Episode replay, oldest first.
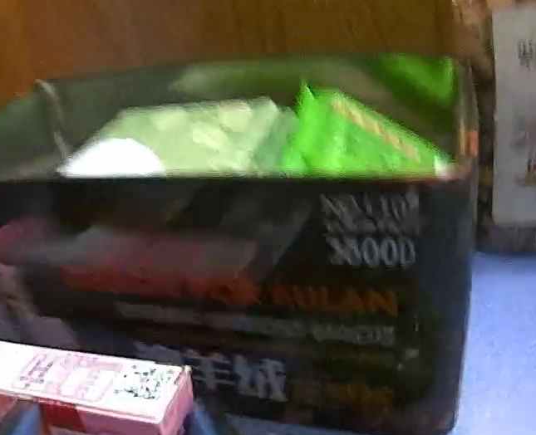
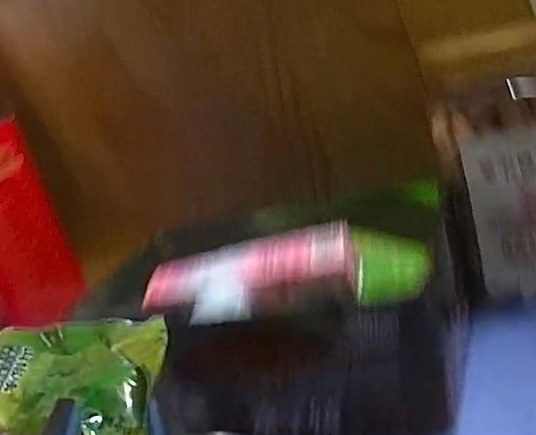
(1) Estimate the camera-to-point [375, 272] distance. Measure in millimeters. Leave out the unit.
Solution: 271
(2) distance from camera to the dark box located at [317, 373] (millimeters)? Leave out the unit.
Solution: 275
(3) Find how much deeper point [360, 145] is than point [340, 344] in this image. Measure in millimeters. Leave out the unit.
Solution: 186
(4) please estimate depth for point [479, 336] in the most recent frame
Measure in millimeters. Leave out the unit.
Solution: 334
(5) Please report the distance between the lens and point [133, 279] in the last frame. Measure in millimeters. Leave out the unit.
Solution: 368
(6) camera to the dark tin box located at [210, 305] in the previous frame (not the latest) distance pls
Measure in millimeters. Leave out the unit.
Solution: 173
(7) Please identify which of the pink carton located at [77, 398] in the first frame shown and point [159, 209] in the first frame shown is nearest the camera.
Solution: pink carton located at [77, 398] in the first frame shown
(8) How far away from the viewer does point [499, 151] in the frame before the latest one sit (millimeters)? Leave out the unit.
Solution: 242
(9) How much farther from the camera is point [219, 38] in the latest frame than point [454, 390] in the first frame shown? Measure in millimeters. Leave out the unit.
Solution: 270
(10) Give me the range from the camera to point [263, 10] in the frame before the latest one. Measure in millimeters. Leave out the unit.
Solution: 340
